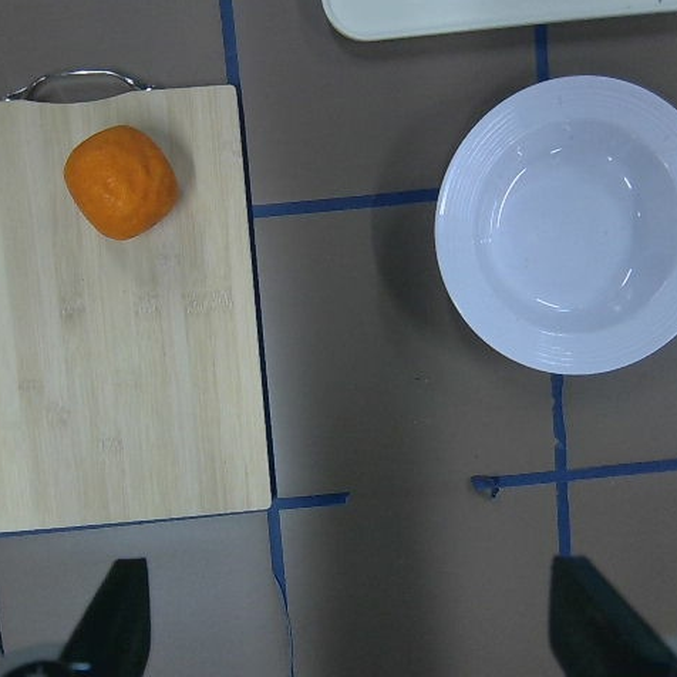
If you counted objects on each side of the photo's vertical midline, which side's count, left or right, would leave out the orange at pixel [120, 178]?

right

If a hand at the photo's centre reaches for the round plate at pixel [580, 221], does it go right or left?

right

If you cut the photo in half but wanted to keep the round plate at pixel [580, 221], which half would you keep, right or left?

right

